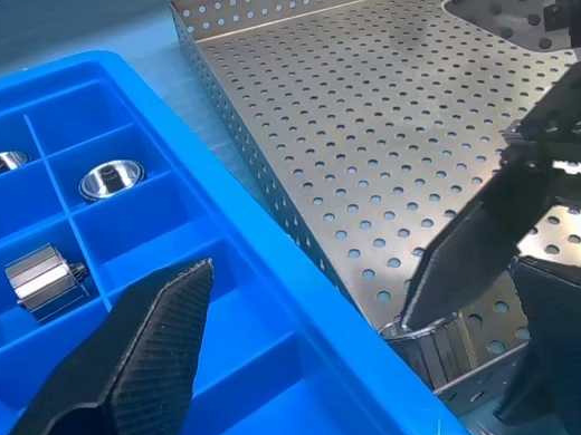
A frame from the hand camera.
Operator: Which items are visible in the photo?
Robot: The photo shows a blue compartmented container, shiny metal parts, a perforated metal tray and dark gripper fingers.
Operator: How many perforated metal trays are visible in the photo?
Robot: There is one perforated metal tray visible.
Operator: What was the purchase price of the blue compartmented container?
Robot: The photo does not show what the blue container cost, so I cannot tell.
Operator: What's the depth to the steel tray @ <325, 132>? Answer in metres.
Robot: The camera sees the steel tray @ <325, 132> at a depth of 0.307 m.
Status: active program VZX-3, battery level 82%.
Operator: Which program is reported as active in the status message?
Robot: VZX-3
